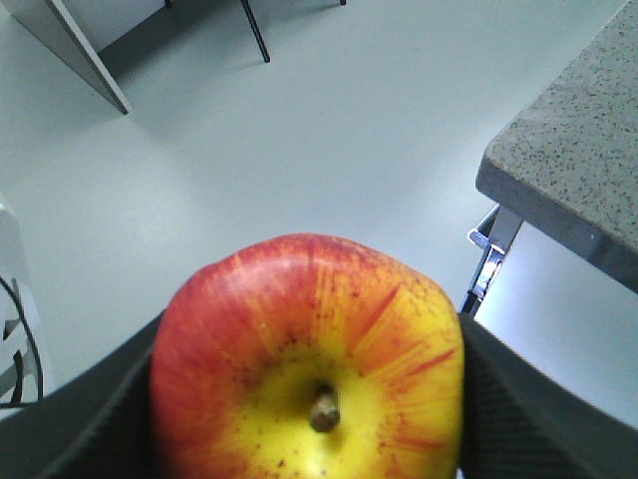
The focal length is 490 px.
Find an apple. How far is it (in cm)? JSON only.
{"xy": [306, 361], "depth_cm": 9.2}
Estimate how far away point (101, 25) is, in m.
1.700
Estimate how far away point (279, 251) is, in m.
0.098
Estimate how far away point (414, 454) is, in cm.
8.9
